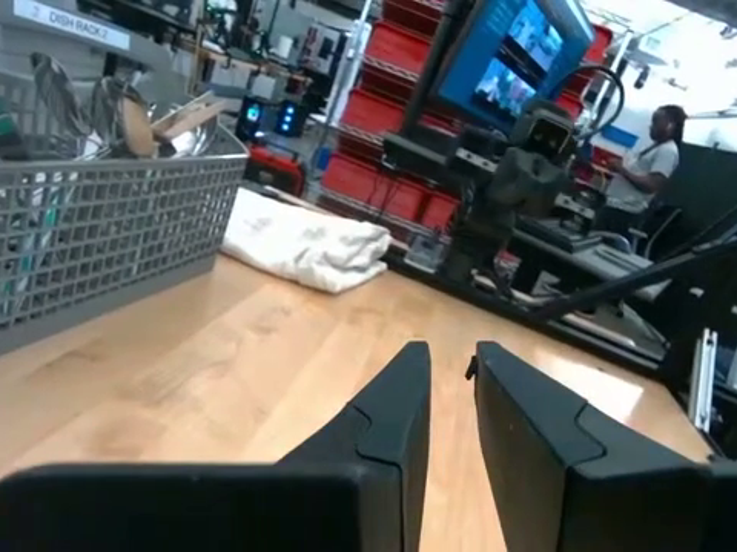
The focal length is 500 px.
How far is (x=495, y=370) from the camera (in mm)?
87

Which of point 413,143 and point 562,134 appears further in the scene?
point 413,143

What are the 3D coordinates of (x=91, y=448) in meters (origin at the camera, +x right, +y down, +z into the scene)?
(-0.156, 0.098, 0.291)

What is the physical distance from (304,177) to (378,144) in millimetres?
1003

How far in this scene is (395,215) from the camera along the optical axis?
2.699 m

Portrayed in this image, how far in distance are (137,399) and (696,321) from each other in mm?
739

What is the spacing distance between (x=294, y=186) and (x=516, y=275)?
7.914 ft

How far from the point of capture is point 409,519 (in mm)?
67

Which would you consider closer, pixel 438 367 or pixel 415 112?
pixel 438 367

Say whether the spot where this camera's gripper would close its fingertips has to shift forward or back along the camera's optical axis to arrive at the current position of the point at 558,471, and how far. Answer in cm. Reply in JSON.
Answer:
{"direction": "back", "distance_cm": 5.0}

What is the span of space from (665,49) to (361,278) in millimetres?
5211

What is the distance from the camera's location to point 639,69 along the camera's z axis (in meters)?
4.604

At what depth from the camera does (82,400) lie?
1.053ft

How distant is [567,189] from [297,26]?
478.5 cm

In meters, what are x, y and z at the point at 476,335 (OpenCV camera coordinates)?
(0.142, 0.077, 0.641)

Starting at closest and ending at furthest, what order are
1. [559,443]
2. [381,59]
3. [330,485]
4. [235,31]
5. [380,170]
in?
1. [330,485]
2. [559,443]
3. [381,59]
4. [380,170]
5. [235,31]

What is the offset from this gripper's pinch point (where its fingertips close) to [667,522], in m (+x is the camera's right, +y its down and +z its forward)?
(0.006, 0.000, -0.070)

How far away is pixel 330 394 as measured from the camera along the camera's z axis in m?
0.414

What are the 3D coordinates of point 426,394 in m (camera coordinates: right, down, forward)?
(0.010, 0.019, 0.080)

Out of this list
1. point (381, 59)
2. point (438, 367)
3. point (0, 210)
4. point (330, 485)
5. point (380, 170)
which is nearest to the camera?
point (330, 485)

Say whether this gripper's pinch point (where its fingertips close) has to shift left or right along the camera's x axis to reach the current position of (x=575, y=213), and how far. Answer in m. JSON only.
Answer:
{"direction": "right", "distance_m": 0.228}

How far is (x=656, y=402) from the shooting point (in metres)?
0.643

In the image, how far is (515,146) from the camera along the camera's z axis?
59.5 cm

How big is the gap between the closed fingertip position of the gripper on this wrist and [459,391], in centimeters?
40.3

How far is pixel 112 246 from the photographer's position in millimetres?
393

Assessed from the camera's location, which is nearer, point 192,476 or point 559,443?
point 192,476

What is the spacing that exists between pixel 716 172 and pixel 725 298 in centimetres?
351.0
